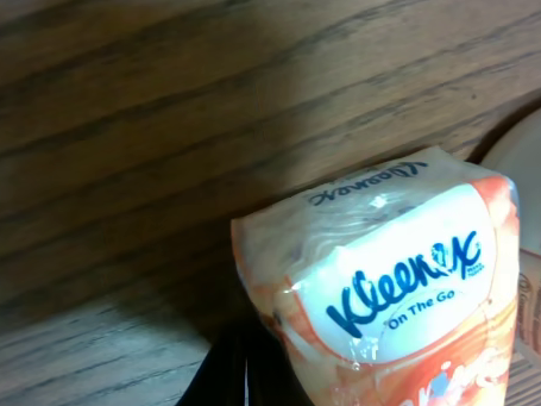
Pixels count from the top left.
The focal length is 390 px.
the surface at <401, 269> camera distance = 69 mm
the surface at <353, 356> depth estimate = 70 mm
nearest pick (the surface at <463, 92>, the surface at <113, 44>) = the surface at <113, 44>
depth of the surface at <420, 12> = 80 mm
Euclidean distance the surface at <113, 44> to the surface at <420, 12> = 61 mm
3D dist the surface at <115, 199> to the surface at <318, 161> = 43 mm
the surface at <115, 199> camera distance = 75 mm
